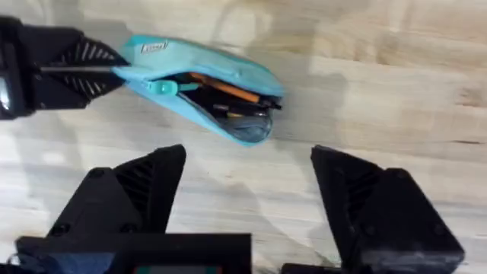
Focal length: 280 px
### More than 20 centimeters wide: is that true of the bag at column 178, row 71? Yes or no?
no

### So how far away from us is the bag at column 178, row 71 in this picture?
Around 0.313 meters.

